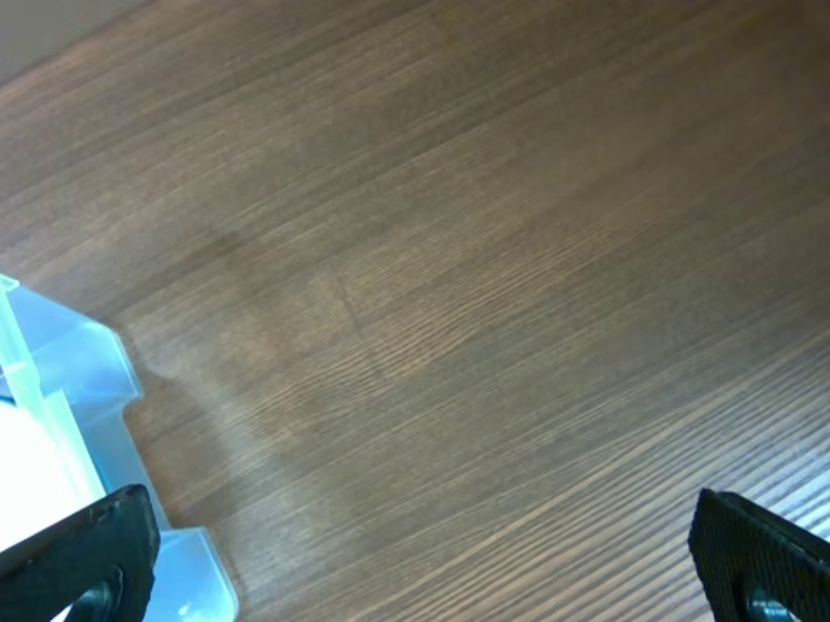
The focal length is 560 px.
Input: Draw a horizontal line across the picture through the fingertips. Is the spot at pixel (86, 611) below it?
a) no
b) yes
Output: b
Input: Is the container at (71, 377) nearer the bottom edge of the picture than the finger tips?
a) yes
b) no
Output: b
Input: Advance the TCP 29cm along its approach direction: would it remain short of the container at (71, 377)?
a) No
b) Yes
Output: a
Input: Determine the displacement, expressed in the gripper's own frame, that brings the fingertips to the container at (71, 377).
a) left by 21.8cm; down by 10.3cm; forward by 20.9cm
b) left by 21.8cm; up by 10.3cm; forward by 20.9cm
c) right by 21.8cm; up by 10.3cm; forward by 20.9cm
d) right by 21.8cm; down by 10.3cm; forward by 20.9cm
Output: a
